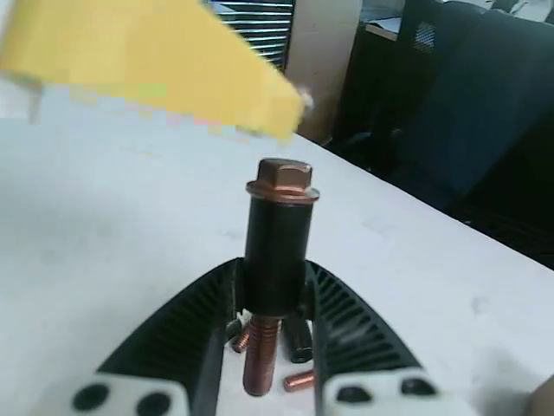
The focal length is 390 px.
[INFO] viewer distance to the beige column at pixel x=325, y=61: 1.168 m
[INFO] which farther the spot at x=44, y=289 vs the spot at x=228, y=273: the spot at x=44, y=289
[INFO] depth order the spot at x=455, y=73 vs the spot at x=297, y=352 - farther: the spot at x=455, y=73
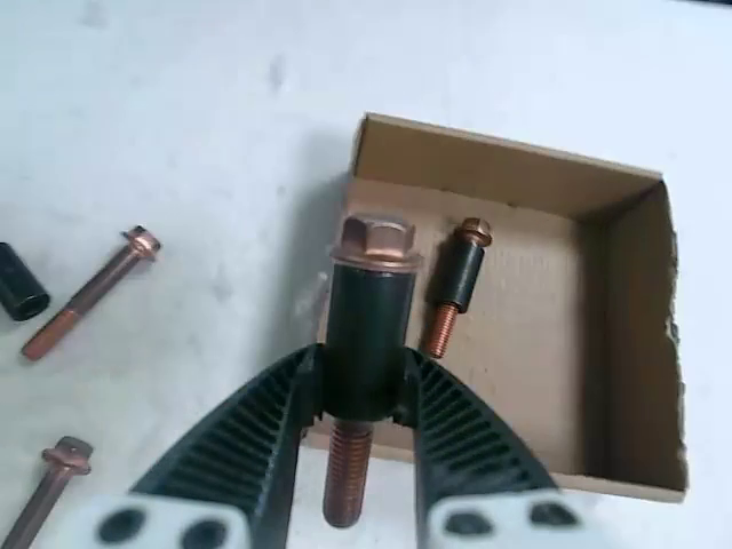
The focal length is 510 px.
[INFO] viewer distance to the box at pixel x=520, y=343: 0.266 m
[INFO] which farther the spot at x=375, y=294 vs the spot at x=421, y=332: the spot at x=421, y=332
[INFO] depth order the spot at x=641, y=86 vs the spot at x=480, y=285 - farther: the spot at x=641, y=86
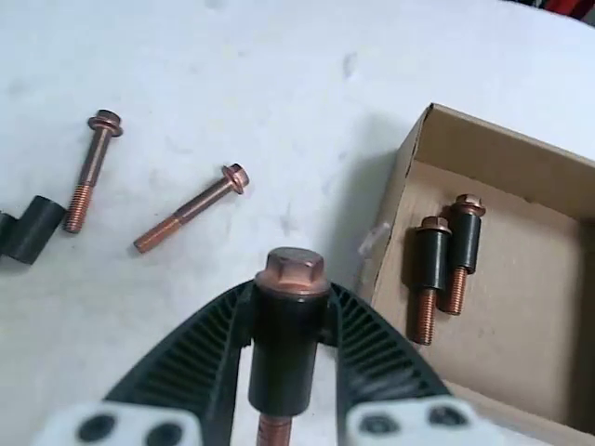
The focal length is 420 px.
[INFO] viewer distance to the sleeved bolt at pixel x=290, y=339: 0.119 m
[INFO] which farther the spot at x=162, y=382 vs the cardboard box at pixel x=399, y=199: the cardboard box at pixel x=399, y=199
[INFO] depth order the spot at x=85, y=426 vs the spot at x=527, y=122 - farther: the spot at x=527, y=122
